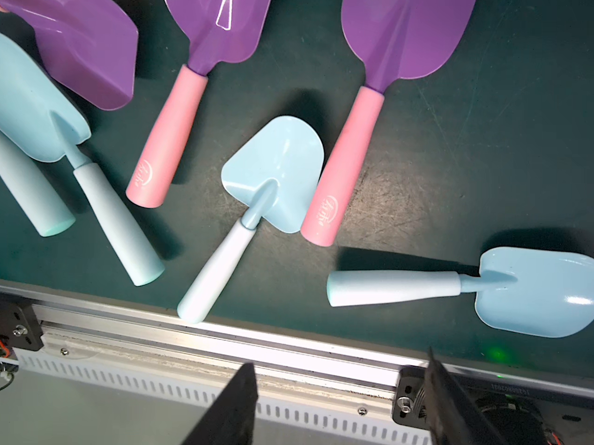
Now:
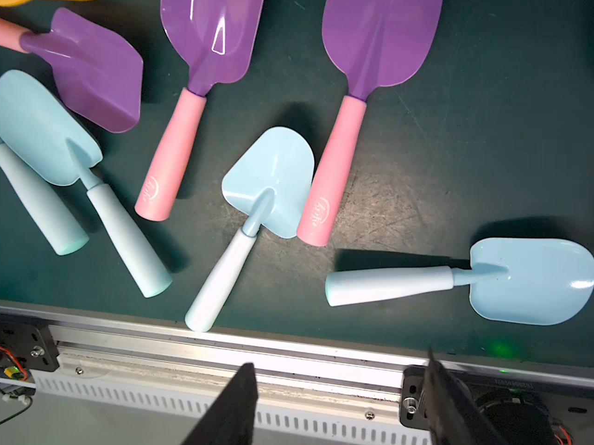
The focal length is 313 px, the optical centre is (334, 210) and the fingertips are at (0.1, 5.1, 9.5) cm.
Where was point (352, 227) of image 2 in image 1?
[358, 225]
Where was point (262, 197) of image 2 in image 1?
[263, 189]
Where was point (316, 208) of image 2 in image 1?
[323, 207]
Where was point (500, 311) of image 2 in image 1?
[505, 320]
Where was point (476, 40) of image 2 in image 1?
[509, 35]
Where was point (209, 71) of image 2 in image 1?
[212, 48]
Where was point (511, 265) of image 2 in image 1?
[521, 275]
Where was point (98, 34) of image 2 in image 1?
out of view
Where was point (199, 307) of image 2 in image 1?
[193, 297]
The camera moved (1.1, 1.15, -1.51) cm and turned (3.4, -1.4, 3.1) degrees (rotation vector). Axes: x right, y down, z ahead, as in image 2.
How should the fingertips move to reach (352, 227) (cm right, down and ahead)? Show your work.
Match in image 1: (358, 225)
Lens distortion: small
Without the rotation = (358, 225) rotated by (-3.4, 1.4, -3.1) degrees = (367, 242)
Parallax in x = 367 - 352 = 15 px
Pixels from centre = 367 - 334 = 33 px
Depth = (focal length × move right - pixels from centre × move ahead) / parallax = (313 × 1.1 - 33 × (-1.51)) / 15 = (344.3 - (-49.83)) / 15 = 394.13 / 15 = 26.3 cm
Right of the camera = (x - centre x) × depth / focal length = (352 - 334) × 26.3 / 313 = 1.5 cm
Down from the camera = (y - centre y) × depth / focal length = (227 - 210) × 26.3 / 313 = 1.4 cm
Offset = (right, down, depth) - fingertips = (1.5, 1.4, 26.3) - (0.1, 5.1, 9.5) = (1.4, -3.7, 16.8) cm
Between the fingers? no
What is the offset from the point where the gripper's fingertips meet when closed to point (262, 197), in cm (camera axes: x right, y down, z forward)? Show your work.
Match in image 1: (263, 189)
Lens distortion: small
Without the rotation = (263, 189) rotated by (-3.4, 1.4, -3.1) degrees = (271, 211)
Parallax in y = 211 - 197 = 14 px
Pixels from centre = 211 - 210 = 1 px
Depth = (focal length × move down - pixels from centre × move ahead) / parallax = (313 × 1.15 - 1 × (-1.51)) / 14 = (359.95 - (-1.51)) / 14 = 361.46 / 14 = 25.8 cm
Right of the camera = (x - centre x) × depth / focal length = (262 - 334) × 25.8 / 313 = -5.9 cm
Down from the camera = (y - centre y) × depth / focal length = (197 - 210) × 25.8 / 313 = -1.1 cm
Offset = (right, down, depth) - fingertips = (-5.9, -1.1, 25.8) - (0.1, 5.1, 9.5) = (-6.0, -6.2, 16.3) cm
Between the fingers? no
